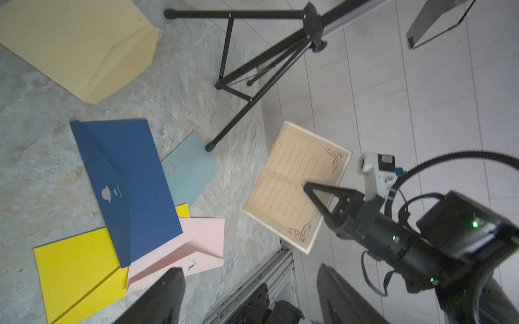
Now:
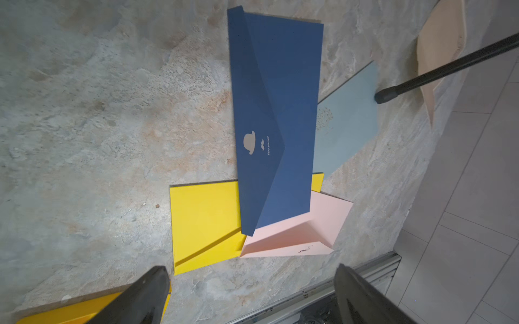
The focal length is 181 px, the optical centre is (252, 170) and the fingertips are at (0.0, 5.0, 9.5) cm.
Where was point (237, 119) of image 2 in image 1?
[92, 182]
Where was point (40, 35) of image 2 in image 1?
out of view
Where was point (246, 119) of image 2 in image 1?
[100, 180]
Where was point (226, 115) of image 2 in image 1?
[83, 182]
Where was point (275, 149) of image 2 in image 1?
[124, 192]
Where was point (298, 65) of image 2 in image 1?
[135, 142]
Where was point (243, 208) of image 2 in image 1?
[117, 246]
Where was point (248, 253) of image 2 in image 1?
[131, 284]
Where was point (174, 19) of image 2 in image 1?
[23, 133]
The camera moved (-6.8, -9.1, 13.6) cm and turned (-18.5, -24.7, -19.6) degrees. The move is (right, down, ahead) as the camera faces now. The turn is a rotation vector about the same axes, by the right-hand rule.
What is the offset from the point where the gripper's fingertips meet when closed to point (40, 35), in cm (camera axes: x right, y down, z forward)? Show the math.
Same point in image 1: out of view, so can't triangulate
Depth by eye: about 11.5 cm
Right of the camera: about -13.4 cm
Down from the camera: about -8.1 cm
Offset = (right, down, depth) - fingertips = (-13.4, -8.1, 11.5) - (0.0, 5.0, 9.5) = (-13.4, -13.1, 2.0) cm
Between the fingers? no
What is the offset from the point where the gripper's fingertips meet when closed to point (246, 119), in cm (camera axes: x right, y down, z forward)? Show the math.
Same point in image 1: (100, 180)
Lens distortion: small
Corrected for the turn = (100, 180) rotated by (18.5, 24.7, 19.6) degrees = (210, 92)
Parallax in x = 210 - 246 = -36 px
Pixels from centre = 210 - 252 = -42 px
Depth = (focal length * move right - pixels from centre * move ahead) / parallax = (181 * (-6.8) - (-42) * 13.6) / (-36) = (-1230.8 - (-571.2)) / (-36) = -659.6 / (-36) = 18.3 cm
Right of the camera: about -0.6 cm
Down from the camera: about -4.8 cm
Offset = (right, down, depth) - fingertips = (-0.6, -4.8, 18.3) - (0.0, 5.0, 9.5) = (-0.6, -9.8, 8.8) cm
Between the fingers? no
